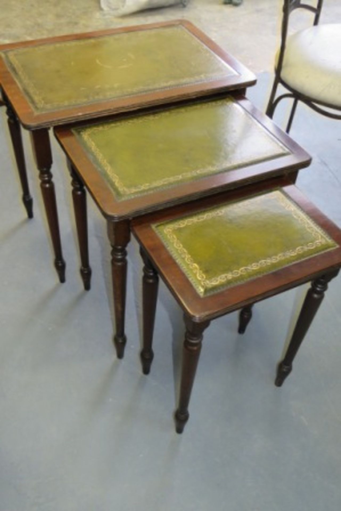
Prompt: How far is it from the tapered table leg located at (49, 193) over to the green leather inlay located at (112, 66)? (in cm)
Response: approx. 31.7 cm

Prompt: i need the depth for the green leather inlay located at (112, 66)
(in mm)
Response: approx. 1698 mm

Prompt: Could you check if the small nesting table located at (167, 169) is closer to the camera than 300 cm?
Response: yes

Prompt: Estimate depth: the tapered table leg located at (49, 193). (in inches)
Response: approx. 65.9 in

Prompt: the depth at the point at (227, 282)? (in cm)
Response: approx. 133.7 cm

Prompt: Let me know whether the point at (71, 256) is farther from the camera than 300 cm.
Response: no

